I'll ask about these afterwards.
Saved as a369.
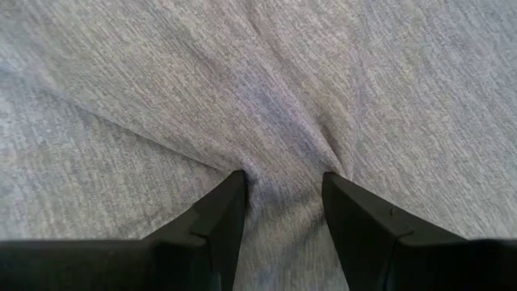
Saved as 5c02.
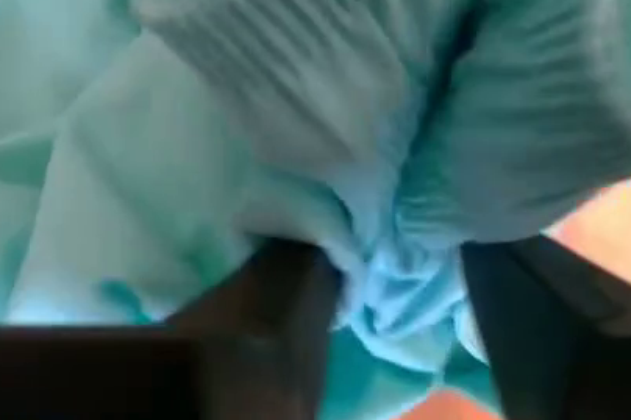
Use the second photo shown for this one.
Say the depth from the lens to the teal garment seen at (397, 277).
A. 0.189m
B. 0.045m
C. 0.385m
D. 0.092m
D
